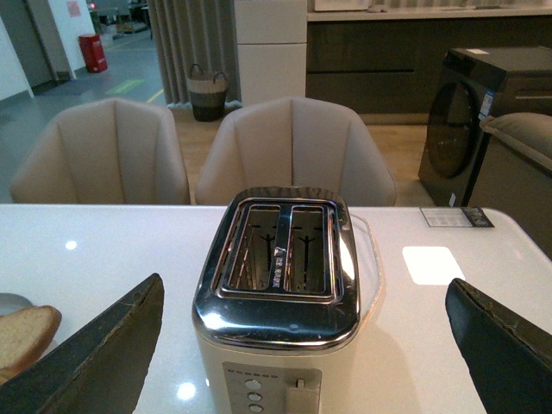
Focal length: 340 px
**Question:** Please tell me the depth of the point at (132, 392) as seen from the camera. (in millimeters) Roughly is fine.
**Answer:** 83 mm

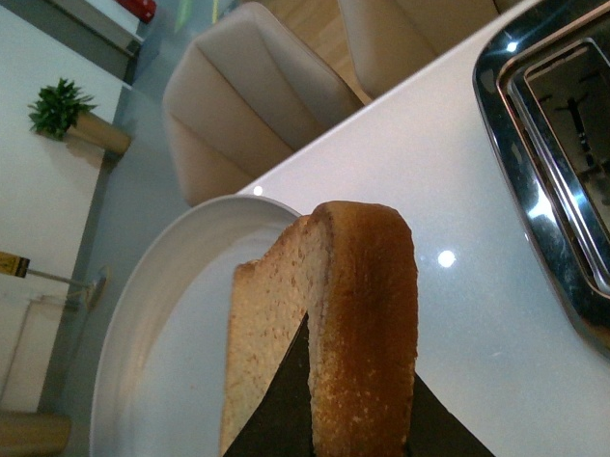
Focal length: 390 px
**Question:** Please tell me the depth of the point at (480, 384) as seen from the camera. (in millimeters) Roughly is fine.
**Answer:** 366 mm

